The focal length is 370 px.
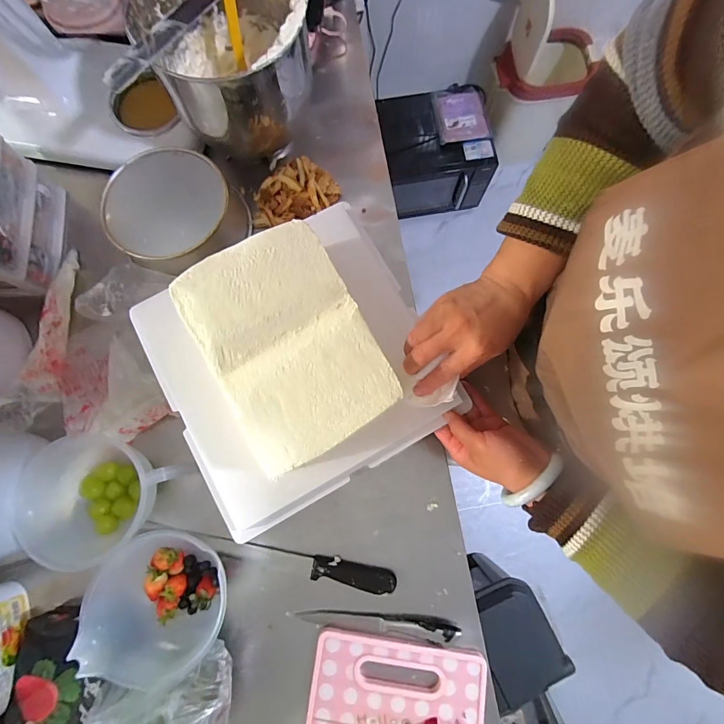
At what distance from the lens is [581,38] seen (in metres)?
1.067

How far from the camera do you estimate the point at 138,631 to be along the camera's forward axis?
45.6 centimetres

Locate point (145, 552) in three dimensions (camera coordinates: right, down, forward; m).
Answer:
(-0.281, 0.248, 0.482)

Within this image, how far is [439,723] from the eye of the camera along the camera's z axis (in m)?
0.471

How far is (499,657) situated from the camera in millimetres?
856

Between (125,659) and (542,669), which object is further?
(542,669)

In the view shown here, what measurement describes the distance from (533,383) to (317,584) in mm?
388

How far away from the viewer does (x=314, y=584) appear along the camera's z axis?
50.8 cm

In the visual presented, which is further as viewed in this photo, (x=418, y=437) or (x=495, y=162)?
(x=495, y=162)

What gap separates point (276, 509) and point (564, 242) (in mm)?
396

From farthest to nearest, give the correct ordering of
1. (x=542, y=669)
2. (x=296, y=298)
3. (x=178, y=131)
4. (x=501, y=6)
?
(x=501, y=6) → (x=542, y=669) → (x=178, y=131) → (x=296, y=298)

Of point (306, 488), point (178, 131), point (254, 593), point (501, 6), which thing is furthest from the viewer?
point (501, 6)

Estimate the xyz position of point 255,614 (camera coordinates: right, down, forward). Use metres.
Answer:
(-0.147, 0.350, 0.514)

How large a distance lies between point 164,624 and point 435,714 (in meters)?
0.363

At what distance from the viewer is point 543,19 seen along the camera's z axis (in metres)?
0.979

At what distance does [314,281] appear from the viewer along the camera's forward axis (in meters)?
0.375

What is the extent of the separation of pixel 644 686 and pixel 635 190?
1.566 meters

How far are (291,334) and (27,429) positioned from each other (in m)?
0.497

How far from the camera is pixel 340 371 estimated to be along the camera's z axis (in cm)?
35.4

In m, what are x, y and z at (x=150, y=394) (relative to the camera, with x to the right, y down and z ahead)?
(-0.298, 0.046, 0.523)

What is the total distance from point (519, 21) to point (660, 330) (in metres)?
1.177

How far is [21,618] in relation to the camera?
49.1 centimetres
